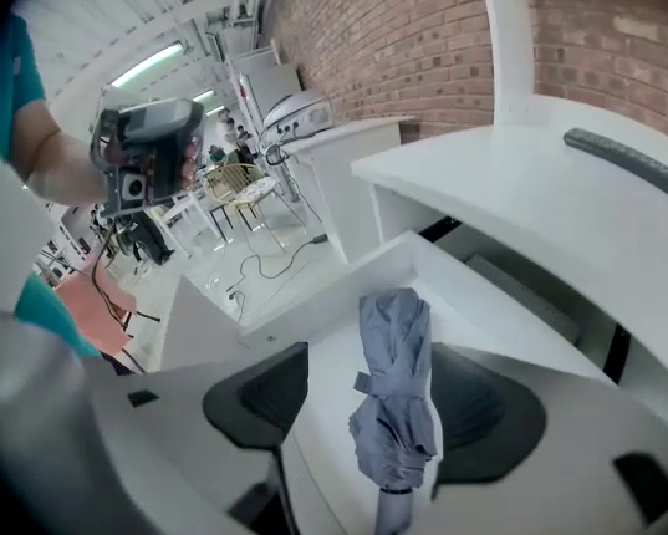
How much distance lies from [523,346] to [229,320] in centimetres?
39.8

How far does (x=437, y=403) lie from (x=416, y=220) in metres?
0.29

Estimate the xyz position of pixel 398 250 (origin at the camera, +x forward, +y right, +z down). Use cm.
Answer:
(28.3, 10.2, -2.6)

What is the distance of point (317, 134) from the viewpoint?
0.85 metres

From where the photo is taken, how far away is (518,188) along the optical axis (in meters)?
0.09

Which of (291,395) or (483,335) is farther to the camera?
(483,335)

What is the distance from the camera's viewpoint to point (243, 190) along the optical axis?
1550mm

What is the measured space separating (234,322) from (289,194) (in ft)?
7.43

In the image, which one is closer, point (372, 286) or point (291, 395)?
point (291, 395)

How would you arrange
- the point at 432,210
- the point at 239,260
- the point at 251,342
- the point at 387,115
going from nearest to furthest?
the point at 251,342 → the point at 432,210 → the point at 387,115 → the point at 239,260

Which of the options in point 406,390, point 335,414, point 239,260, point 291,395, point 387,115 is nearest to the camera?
point 291,395

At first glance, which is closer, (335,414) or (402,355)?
(402,355)

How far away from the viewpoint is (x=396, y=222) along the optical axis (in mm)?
287

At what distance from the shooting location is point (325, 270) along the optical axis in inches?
51.14

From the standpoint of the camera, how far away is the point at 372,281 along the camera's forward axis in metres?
0.29

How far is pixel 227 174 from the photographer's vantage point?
1543mm

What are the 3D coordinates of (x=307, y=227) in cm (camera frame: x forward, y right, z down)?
(175.7, -25.1, -37.9)

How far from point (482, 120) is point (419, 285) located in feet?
2.32

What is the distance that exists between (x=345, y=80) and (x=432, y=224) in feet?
4.65

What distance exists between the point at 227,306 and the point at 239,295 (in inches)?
4.86

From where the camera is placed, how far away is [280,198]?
244.7 cm

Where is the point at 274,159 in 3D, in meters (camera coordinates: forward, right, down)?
(1.041, -0.381, -0.648)

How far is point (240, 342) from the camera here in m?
0.25
